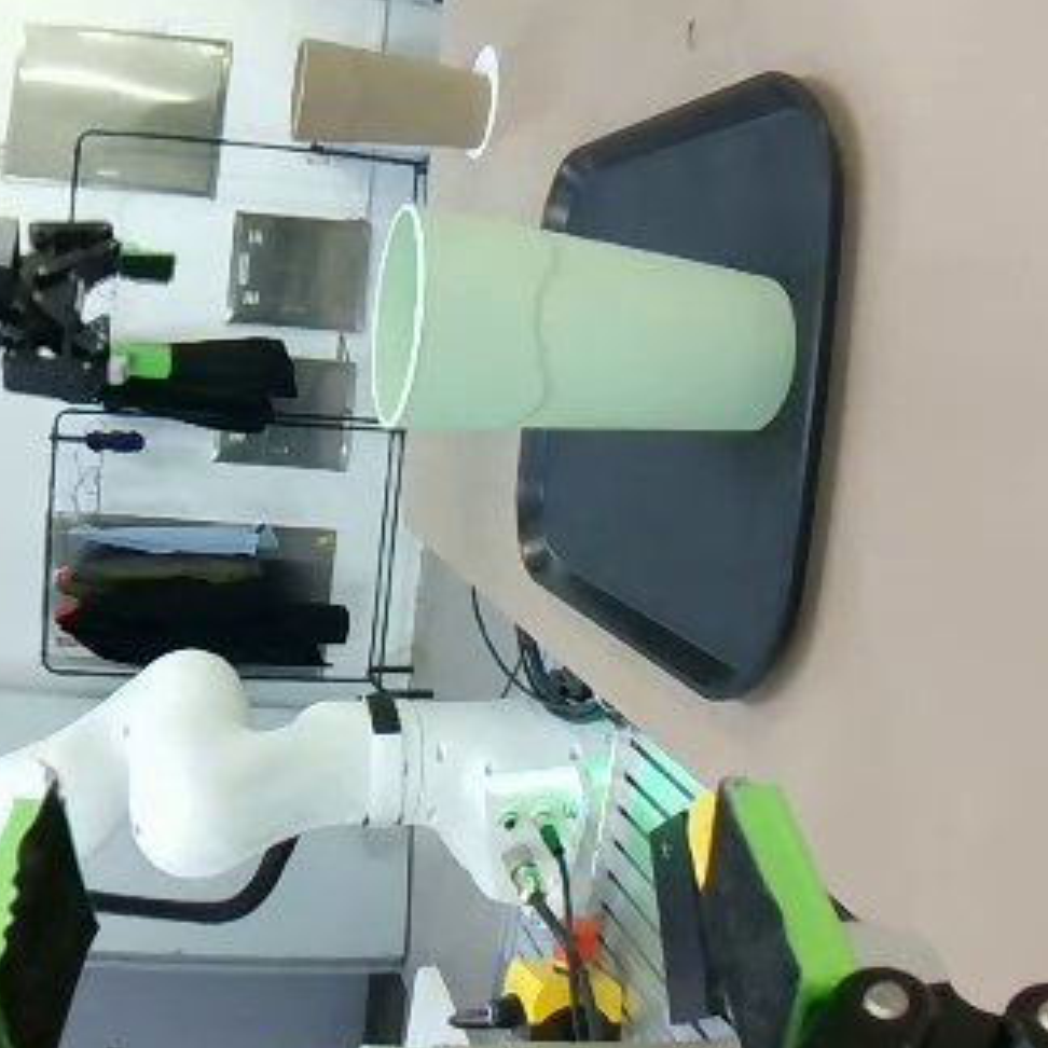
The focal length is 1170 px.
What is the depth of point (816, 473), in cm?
42.8
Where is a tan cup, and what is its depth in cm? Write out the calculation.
Pixel: (350, 98)
Edges: (390, 142), (395, 55)
Span in the image = √((395 - 390)² + (142 - 55)²) = 87 px
Actual span ≈ 7.2 cm
Distance from the camera = focal length · actual span / span in the image = 1170 · 7.2 / 87 = 96.8 cm
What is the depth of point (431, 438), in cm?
105.9
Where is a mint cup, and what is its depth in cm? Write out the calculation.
Pixel: (502, 325)
Edges: (567, 429), (598, 244)
Span in the image = √((598 - 567)² + (429 - 244)²) = 188 px
Actual span ≈ 7.2 cm
Distance from the camera = focal length · actual span / span in the image = 1170 · 7.2 / 188 = 44.8 cm
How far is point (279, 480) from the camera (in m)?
4.271
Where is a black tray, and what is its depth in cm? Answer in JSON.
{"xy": [667, 535], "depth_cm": 55.9}
